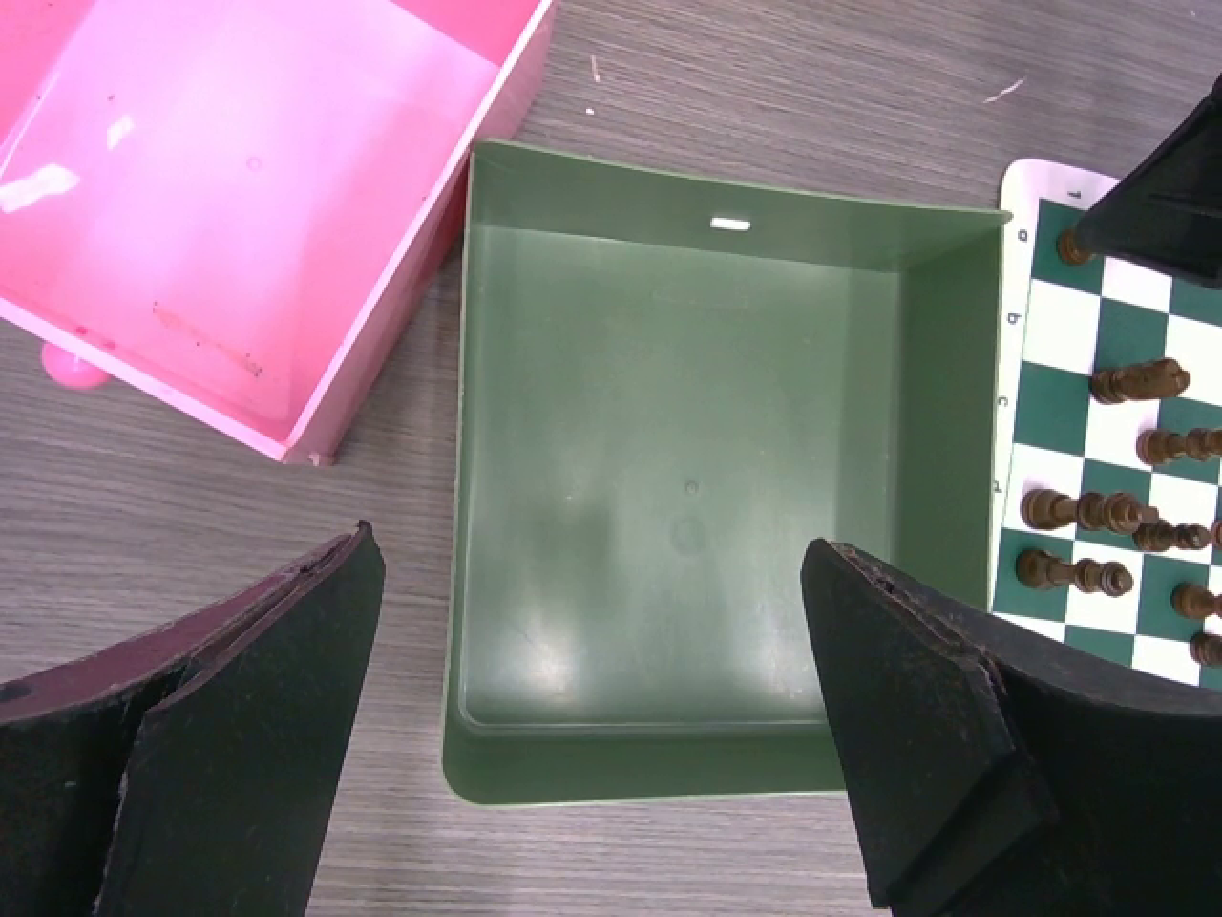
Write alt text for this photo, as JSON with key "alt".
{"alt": "An empty green tray between a pink tray and a chessboard on a grey wood-grain table, with dark gripper fingers in front"}

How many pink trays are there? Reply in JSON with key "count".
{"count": 1}

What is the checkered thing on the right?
It is a chessboard with brown pieces on it.

Does a 0.32 metres opening suffice to grasp the green tray at x=678, y=478 across its width? Yes or no?
Yes

